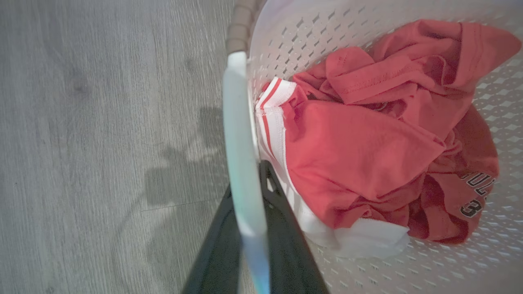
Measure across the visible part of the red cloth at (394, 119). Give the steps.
True size: about 18.0 cm
Edge pixels: (381, 220), (407, 24)
Size in pixels = sqrt((407 - 381)^2 + (220 - 24)^2) = 198 px
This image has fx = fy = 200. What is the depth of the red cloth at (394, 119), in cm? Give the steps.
Depth = focal length * true size / size in pixels = 200 * 18.0 / 198 = 18.2 cm
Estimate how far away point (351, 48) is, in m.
0.186
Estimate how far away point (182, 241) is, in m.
0.247
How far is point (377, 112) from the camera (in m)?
0.179
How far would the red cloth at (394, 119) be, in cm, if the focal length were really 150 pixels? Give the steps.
Depth = focal length * true size / size in pixels = 150 * 18.0 / 198 = 13.6 cm
